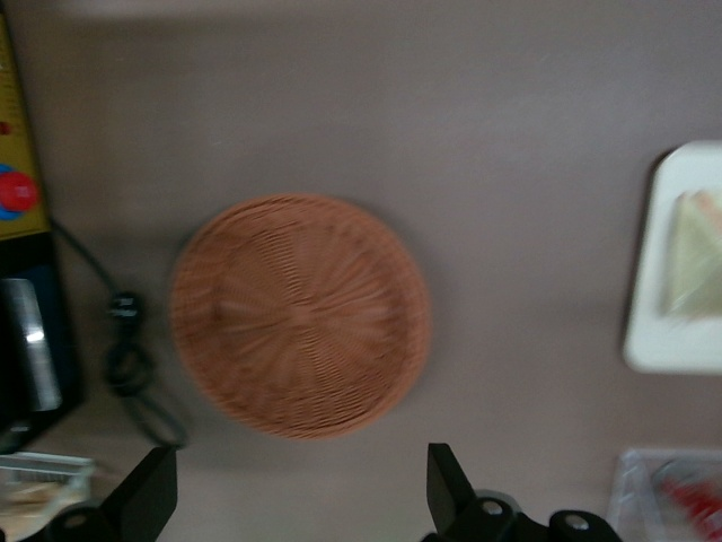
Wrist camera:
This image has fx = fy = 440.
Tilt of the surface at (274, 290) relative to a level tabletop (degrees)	1
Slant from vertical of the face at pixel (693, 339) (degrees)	89
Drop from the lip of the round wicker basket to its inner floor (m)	0.04
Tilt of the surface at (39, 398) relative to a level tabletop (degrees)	33
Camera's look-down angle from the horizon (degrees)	76
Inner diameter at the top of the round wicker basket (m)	0.28
